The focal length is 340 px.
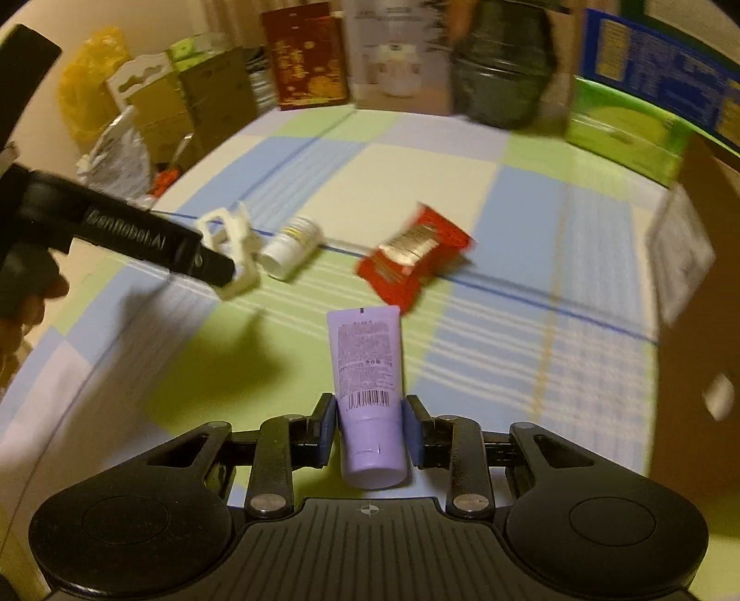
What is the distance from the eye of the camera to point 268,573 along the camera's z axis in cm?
4.0

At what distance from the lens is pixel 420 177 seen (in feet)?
0.966

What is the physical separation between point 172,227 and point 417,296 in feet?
0.480

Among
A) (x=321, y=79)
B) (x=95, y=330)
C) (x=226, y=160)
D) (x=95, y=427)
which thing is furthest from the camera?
(x=321, y=79)

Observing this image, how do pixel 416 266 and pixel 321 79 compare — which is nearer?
pixel 416 266

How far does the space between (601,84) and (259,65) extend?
4.009 ft

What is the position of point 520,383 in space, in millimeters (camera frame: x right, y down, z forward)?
(82, 34, 173)

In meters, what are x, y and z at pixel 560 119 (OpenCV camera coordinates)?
(0.272, -0.286, 0.373)

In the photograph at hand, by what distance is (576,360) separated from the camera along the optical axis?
176mm

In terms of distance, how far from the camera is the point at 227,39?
1.163m

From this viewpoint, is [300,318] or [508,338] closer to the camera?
[508,338]

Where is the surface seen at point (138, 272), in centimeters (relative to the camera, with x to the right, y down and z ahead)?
(-20.8, -4.4, 26.0)

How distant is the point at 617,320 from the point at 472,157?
0.712 ft

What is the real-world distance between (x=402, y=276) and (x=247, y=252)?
11.1 cm

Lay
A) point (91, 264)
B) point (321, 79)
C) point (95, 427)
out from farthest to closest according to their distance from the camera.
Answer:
point (321, 79)
point (91, 264)
point (95, 427)

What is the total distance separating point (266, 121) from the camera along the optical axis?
1.386 ft

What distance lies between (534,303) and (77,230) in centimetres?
24.1

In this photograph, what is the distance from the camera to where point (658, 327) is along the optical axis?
0.574ft

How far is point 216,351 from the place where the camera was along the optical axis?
0.202 m

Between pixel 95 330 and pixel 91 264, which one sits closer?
pixel 95 330

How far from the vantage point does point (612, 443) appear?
5.63 inches

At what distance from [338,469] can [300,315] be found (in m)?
0.101

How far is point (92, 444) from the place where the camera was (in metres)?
0.163
